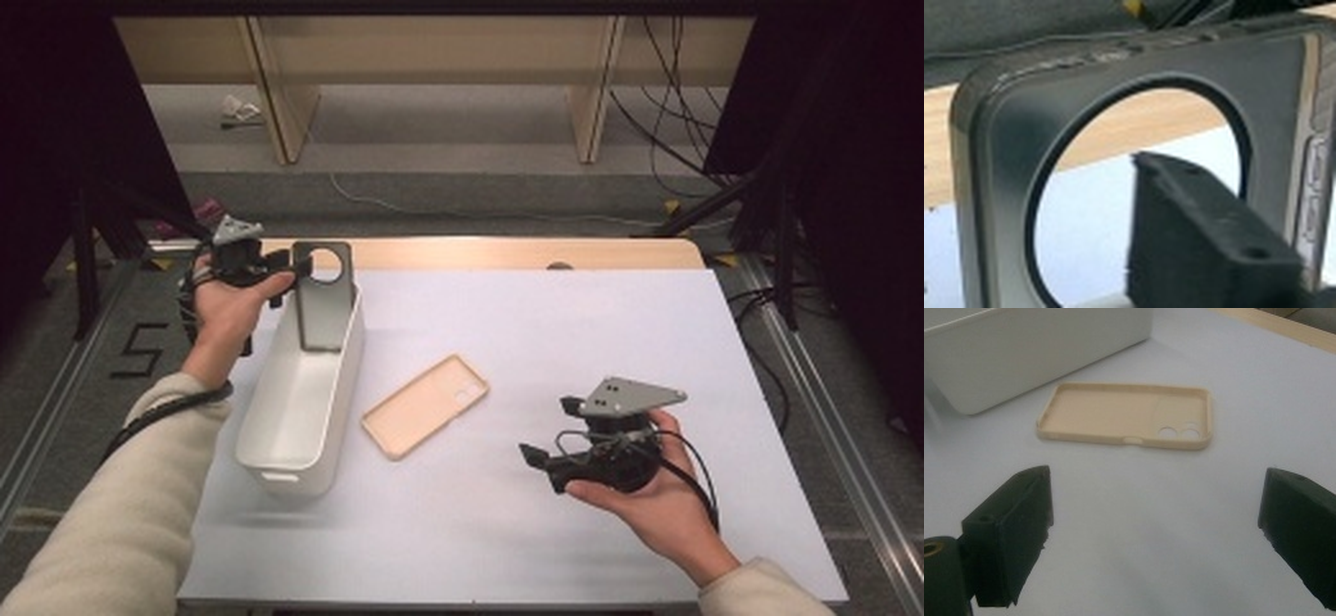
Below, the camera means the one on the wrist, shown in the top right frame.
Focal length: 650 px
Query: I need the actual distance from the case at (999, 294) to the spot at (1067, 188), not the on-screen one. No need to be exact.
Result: 20 cm
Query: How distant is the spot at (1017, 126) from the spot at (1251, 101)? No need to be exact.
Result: 5 cm
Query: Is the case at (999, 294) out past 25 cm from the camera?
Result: nope
